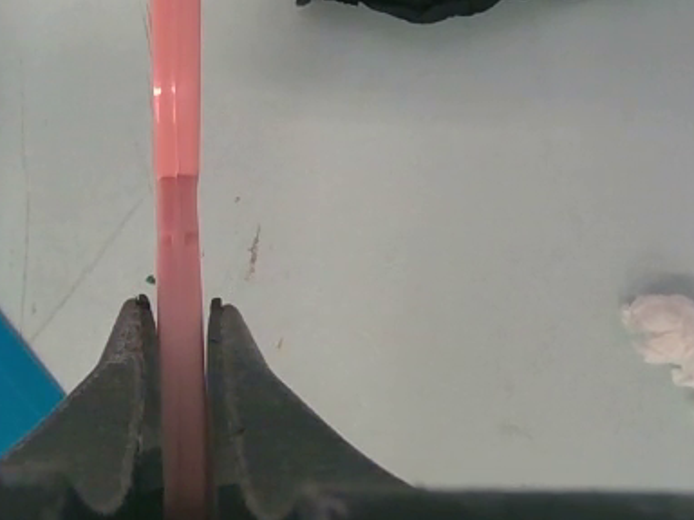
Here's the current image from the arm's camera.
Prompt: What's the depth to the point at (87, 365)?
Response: 34.5 centimeters

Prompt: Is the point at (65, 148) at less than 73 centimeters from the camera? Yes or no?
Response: yes

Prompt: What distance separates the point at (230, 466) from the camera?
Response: 7.8 centimeters

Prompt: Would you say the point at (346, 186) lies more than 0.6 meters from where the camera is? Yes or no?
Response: no

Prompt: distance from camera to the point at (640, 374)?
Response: 31.6 centimeters

